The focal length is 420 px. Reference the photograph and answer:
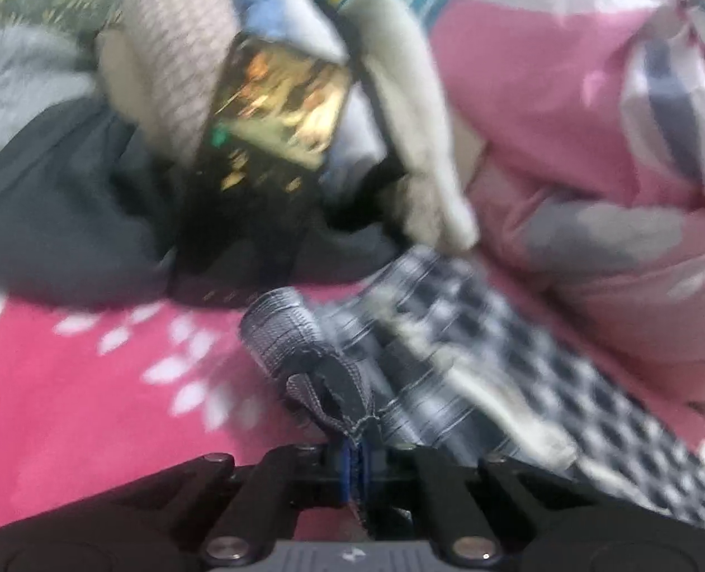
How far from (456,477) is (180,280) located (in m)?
0.18

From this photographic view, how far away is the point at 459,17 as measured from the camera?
39.5 cm

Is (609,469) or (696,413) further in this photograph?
(696,413)

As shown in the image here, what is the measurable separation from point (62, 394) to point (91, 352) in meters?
0.03

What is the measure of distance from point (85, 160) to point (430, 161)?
0.29 metres

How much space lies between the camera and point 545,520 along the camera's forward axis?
0.195ft

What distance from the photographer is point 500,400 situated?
9.52 inches

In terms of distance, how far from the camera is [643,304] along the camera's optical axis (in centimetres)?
38.1

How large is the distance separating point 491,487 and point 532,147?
0.44m

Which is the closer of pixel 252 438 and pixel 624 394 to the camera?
pixel 252 438

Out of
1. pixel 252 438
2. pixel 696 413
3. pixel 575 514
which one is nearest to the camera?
pixel 575 514

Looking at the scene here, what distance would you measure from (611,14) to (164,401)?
52.6cm

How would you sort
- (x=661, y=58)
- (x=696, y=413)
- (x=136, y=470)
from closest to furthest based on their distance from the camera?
1. (x=136, y=470)
2. (x=661, y=58)
3. (x=696, y=413)

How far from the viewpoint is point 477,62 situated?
1.346 feet

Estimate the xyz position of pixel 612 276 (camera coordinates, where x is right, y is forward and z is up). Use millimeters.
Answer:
(290, 404, 17)

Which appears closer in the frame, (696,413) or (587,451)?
(587,451)

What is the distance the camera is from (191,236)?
21.0 cm

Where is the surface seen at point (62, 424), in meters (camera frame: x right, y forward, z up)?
(-0.108, 0.121, -0.048)

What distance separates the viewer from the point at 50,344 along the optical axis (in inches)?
5.69

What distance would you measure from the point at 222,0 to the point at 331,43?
9.1cm

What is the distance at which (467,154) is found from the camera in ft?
1.61

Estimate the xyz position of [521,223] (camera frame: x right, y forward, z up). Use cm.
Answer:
(20.1, 46.9, 7.8)

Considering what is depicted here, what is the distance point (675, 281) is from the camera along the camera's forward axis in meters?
0.35
